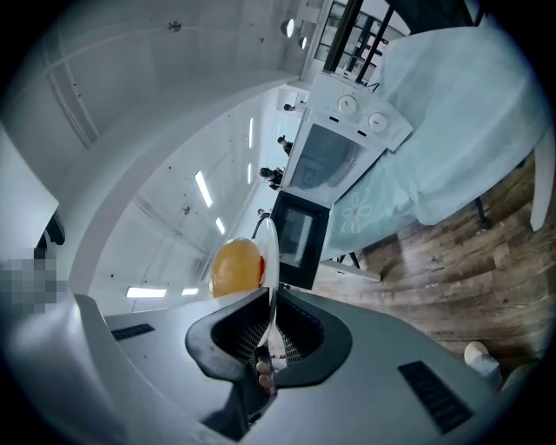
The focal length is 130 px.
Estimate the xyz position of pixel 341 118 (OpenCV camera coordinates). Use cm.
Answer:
(14.5, -23.5, 22.9)

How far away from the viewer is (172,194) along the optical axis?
2.605 m

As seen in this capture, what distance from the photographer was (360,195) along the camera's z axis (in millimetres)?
374

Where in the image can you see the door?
[295,237]

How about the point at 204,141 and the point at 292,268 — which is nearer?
the point at 292,268

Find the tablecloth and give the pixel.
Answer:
[452, 149]

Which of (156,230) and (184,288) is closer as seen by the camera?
(156,230)

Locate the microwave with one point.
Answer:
[334,149]

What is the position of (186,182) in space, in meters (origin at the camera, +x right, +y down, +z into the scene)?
(-2.332, -1.065, 2.892)

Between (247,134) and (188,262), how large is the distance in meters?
5.051

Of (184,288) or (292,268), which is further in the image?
(184,288)

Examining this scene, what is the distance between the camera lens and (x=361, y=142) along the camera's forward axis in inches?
11.14

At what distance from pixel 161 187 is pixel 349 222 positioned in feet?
11.176

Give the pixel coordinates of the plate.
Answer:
(271, 248)

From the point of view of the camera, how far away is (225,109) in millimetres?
1437

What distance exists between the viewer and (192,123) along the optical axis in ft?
3.501

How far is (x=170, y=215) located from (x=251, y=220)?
3.038 meters

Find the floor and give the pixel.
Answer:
(434, 262)

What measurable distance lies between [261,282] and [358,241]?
38.2 centimetres

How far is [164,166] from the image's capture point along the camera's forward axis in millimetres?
2143

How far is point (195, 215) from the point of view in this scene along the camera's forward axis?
362.1 centimetres

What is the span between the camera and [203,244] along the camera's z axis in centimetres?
442.5
